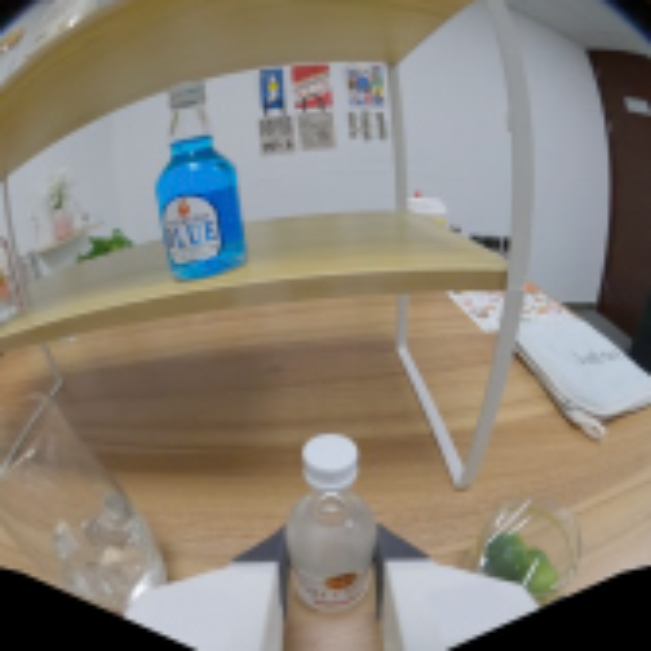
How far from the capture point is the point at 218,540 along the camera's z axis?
0.18 meters

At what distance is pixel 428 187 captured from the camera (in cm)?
182.7

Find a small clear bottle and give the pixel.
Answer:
(331, 513)

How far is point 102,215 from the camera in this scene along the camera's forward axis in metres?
1.56

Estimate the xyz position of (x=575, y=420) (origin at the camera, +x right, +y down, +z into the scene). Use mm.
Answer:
(232, 79, 240)

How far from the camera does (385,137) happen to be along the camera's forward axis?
5.539 feet

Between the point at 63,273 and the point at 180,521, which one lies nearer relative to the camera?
the point at 180,521

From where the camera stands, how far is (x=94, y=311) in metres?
0.13

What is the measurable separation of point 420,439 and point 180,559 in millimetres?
204

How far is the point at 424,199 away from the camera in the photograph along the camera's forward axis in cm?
56.6

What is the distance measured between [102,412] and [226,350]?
174 millimetres

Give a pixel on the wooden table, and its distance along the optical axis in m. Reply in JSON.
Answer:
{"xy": [257, 404], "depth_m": 0.314}

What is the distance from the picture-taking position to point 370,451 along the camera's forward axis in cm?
25.1

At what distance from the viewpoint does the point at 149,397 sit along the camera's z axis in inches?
13.17

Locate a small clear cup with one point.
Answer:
(521, 556)

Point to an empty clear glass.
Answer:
[60,494]

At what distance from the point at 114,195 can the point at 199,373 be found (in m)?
1.94

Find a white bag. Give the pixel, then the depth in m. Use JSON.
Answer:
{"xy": [587, 370], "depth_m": 0.286}

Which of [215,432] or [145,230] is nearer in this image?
[215,432]

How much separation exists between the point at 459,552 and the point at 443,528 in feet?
0.07

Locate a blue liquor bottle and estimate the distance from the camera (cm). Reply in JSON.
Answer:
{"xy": [199, 207], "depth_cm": 13.3}

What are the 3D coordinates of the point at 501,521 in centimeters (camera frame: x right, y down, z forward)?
(8.9, 9.4, 13.0)

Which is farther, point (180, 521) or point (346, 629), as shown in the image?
point (180, 521)
